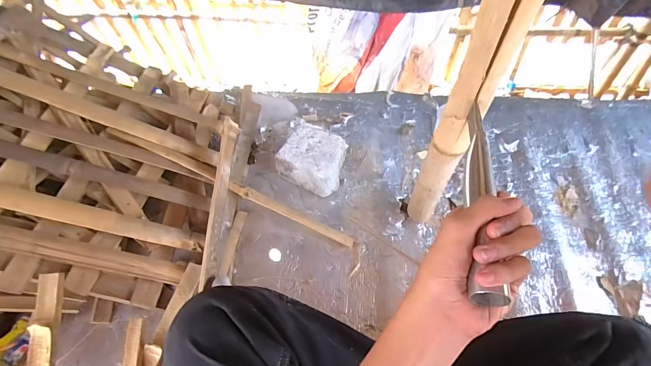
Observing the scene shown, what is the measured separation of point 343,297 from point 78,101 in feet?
2.032

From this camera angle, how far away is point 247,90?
87.8 cm

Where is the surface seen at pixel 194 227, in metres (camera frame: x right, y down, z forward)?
(-0.240, 0.082, 0.628)

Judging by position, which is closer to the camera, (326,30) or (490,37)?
(490,37)

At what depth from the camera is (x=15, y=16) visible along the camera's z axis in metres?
0.676

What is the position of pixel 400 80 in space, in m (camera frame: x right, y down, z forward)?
(0.312, -0.430, 1.426)

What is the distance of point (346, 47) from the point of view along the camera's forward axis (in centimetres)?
133.2

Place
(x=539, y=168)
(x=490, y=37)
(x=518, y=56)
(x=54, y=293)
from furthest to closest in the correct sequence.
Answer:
(x=518, y=56) → (x=539, y=168) → (x=54, y=293) → (x=490, y=37)

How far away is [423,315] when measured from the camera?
289 millimetres

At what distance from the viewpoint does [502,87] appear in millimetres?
1533

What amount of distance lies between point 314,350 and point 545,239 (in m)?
0.494

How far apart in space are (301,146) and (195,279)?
0.317 metres

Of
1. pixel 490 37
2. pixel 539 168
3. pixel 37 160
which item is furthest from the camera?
pixel 539 168

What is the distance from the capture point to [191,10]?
145.3cm

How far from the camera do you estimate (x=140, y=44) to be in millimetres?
1684

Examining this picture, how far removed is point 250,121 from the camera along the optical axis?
2.518 ft

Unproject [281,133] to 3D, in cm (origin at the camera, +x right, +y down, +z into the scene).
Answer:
(-10.6, -12.0, 83.1)

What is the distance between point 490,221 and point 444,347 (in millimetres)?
114

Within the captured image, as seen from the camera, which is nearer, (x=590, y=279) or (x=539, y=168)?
(x=590, y=279)

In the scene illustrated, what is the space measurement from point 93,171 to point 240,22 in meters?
1.071

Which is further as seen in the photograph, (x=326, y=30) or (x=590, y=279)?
(x=326, y=30)

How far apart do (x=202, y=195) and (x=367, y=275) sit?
0.357 metres

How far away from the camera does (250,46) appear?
160.1cm
